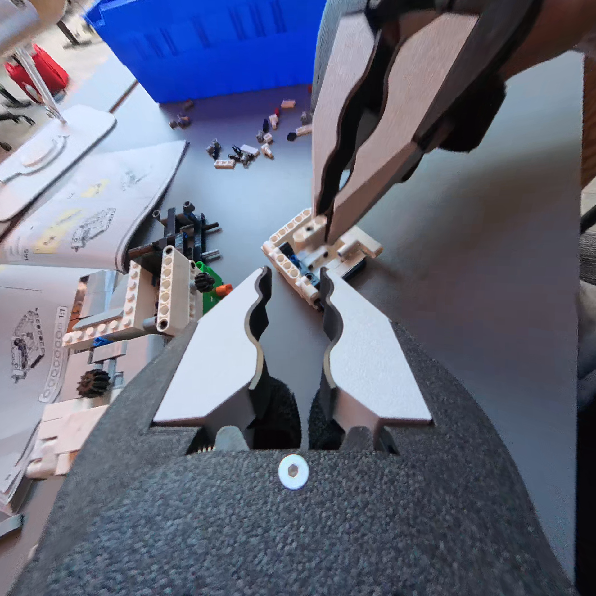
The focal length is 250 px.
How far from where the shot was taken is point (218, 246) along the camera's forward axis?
23.2cm

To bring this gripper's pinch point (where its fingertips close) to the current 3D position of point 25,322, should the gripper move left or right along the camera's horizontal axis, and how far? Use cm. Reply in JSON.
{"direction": "left", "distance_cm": 24.4}

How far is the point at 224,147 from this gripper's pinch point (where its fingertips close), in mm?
231

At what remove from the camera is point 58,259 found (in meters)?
0.26

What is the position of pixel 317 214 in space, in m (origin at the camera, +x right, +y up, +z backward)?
(0.012, 0.050, -0.149)

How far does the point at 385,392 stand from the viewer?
0.229ft

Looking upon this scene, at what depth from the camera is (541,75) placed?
21.7 centimetres

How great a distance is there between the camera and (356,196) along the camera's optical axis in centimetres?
13.0

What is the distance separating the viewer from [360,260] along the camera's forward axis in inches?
7.02

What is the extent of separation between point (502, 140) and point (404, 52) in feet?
0.51

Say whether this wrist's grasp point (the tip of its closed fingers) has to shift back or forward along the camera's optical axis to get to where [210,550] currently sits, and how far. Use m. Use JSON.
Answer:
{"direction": "back", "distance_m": 0.112}

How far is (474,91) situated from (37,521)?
1.146ft

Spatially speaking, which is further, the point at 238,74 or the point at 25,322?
the point at 238,74

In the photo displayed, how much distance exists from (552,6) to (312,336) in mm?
194

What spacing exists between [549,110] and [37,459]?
40.6 centimetres

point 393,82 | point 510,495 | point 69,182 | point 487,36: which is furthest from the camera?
point 69,182

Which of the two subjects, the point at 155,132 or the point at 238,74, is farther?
the point at 155,132

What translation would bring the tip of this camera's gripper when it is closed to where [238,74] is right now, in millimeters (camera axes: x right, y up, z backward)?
(-73, 262, -156)

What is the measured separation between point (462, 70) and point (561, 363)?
0.497 ft

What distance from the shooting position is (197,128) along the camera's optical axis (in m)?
0.32

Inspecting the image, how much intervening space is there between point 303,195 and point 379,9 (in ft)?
0.42

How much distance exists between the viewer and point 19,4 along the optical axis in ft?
0.88

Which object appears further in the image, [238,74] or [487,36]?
[238,74]

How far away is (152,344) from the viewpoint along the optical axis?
0.13m

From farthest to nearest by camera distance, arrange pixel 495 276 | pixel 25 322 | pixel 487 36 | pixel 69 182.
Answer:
pixel 69 182 > pixel 25 322 > pixel 495 276 > pixel 487 36

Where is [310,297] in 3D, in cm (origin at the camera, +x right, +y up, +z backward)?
(0.8, 0.0, -15.5)

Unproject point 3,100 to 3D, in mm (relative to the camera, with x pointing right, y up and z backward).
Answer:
(-3378, 2265, -2872)
